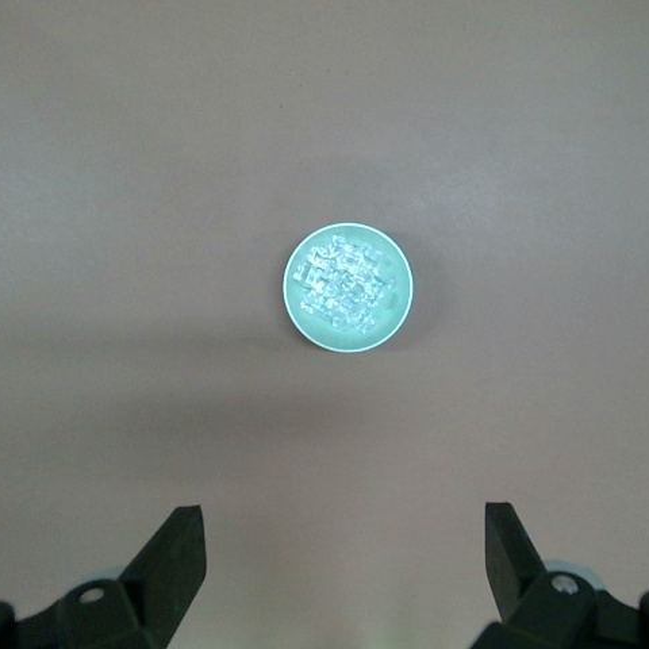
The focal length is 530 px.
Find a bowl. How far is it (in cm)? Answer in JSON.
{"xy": [346, 277], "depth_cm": 56.9}
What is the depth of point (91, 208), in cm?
57.8
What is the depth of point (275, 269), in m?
0.592
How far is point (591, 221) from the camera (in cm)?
59.3
